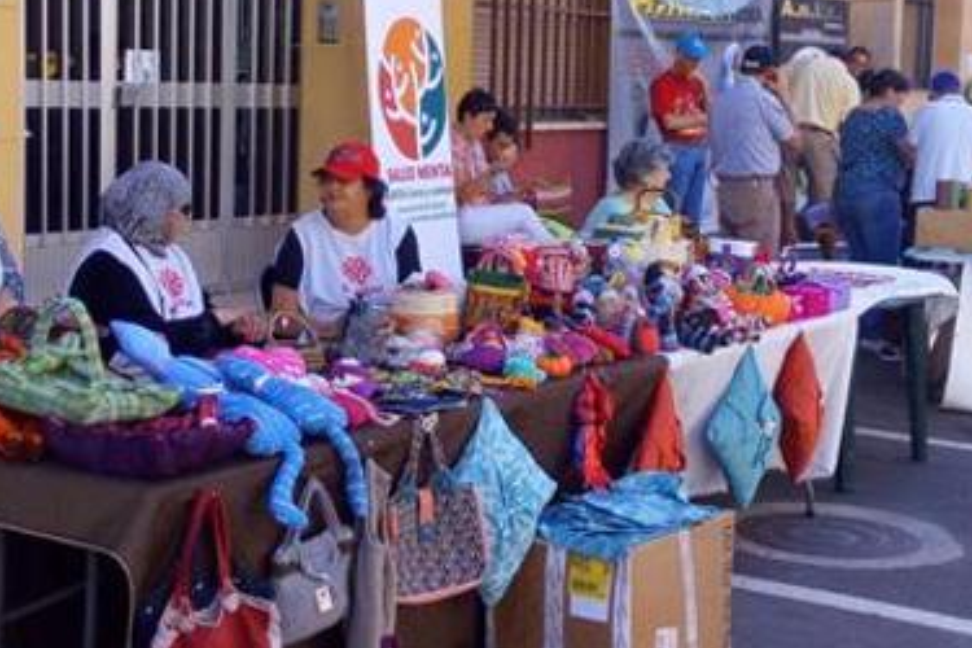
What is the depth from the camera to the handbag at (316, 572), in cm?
379.1
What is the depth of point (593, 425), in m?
5.00
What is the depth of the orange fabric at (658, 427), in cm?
537.7
